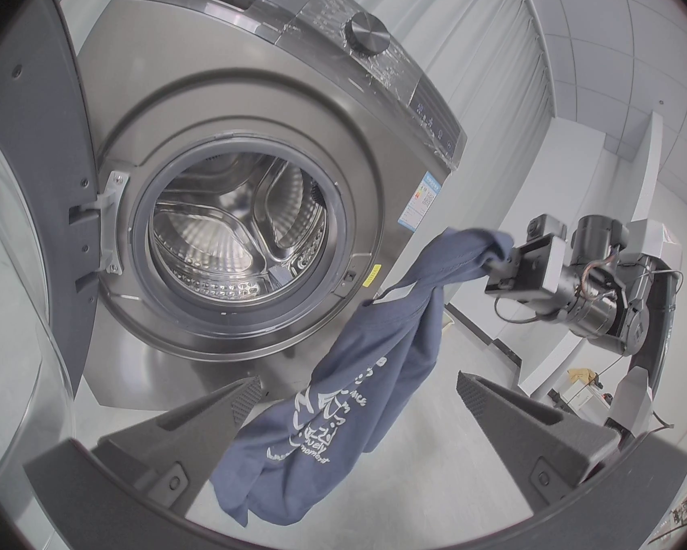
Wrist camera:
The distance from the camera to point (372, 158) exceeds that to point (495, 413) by twenty-two centimetres.
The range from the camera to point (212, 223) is forty-eight centimetres.
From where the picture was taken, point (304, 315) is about forty-one centimetres away.
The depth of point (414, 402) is eighty-one centimetres.
